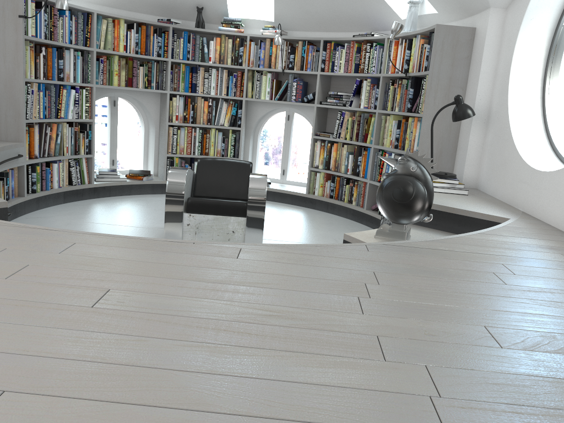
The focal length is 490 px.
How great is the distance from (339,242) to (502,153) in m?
1.68

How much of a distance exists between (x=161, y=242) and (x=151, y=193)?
4294mm

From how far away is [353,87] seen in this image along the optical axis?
557 cm

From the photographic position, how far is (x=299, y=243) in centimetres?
457

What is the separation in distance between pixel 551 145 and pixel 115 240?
10.3ft

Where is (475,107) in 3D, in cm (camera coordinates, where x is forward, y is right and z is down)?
(408, 162, -75)

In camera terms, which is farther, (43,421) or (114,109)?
(114,109)

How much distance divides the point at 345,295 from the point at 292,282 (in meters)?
0.18

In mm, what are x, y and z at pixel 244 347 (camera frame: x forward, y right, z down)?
(1190, -92, 367)

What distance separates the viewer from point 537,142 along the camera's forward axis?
11.7 feet

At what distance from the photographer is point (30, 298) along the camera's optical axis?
1.35 meters

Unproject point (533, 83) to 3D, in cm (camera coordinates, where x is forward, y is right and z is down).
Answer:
(375, 194, -87)

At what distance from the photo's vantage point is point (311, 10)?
580 centimetres

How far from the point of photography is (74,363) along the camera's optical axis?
41.7 inches

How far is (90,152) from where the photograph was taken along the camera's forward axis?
546 cm

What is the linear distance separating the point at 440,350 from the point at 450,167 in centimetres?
345

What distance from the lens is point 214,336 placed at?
1232 mm

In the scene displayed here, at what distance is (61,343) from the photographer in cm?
113

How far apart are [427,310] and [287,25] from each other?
529 cm

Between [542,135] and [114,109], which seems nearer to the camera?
[542,135]

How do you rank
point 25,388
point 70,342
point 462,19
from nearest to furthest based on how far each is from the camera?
point 25,388 → point 70,342 → point 462,19

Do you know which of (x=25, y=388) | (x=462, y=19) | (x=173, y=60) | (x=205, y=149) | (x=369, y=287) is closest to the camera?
(x=25, y=388)

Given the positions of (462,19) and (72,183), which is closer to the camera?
(462,19)
